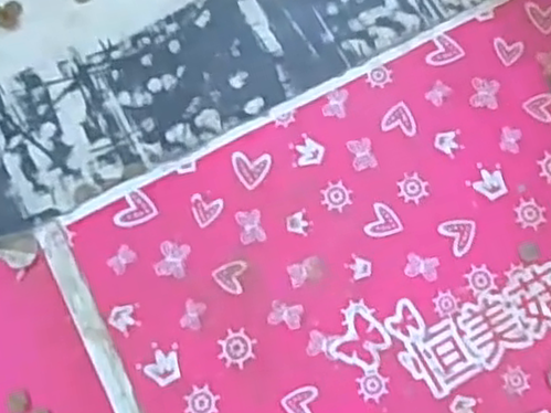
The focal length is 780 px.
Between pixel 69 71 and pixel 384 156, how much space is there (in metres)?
0.188

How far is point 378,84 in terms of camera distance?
444 mm

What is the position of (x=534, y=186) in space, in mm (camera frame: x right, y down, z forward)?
(143, -12, 427)

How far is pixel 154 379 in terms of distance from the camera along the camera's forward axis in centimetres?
39.9

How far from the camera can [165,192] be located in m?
0.426

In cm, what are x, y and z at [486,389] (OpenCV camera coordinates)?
(10.6, 9.1, 39.8)

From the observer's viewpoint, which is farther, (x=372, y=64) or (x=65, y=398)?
(x=372, y=64)

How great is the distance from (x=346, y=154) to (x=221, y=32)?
0.344ft

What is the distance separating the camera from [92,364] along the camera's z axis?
0.401m

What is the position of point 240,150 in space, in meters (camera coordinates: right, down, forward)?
(-0.020, -0.032, 0.434)

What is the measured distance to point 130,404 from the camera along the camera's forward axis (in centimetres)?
39.6

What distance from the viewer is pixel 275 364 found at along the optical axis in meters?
0.404

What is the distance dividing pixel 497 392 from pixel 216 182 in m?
0.181

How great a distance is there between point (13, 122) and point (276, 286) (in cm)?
17.5

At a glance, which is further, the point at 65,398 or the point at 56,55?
the point at 56,55

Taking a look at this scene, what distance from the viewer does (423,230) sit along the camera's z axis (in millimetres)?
421

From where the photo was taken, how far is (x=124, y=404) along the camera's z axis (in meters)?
0.396

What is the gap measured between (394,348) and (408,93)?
0.143 meters

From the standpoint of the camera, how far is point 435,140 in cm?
43.5

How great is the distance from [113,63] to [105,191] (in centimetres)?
7.8
